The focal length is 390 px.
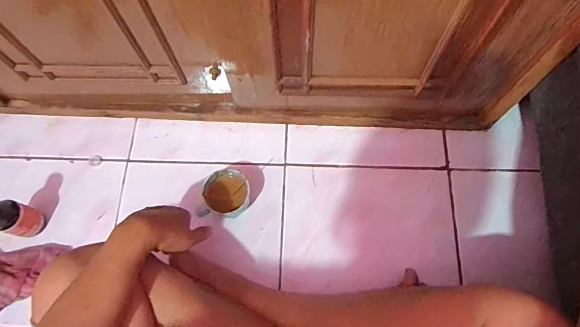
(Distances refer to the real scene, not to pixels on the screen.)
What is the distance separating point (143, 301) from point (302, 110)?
0.42 m

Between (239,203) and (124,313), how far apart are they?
26.3 centimetres

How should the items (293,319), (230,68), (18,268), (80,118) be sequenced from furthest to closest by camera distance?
1. (80,118)
2. (18,268)
3. (230,68)
4. (293,319)

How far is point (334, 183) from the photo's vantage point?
72.8cm

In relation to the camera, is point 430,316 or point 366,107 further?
point 366,107

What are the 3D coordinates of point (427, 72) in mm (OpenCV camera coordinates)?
(211, -139, 598)

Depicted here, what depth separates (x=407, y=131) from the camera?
2.512 ft

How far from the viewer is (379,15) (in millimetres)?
489

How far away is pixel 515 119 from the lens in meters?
0.76

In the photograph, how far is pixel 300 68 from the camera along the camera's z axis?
607 mm

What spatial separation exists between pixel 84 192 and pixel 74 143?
10.7cm

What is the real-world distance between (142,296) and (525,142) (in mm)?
718

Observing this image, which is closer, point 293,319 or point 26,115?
point 293,319

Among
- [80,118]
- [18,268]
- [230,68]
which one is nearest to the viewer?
[230,68]

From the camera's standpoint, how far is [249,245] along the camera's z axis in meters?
0.69

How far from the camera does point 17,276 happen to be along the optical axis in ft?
2.26

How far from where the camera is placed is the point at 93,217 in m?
0.74

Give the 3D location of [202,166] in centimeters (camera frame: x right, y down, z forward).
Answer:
(-16.8, 0.6, 75.1)

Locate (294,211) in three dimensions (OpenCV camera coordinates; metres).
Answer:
(0.008, 0.087, 0.715)

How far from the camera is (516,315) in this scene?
1.471ft

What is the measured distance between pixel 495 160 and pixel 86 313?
70.1cm

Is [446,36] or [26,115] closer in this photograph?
[446,36]

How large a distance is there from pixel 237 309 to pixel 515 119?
24.53 inches
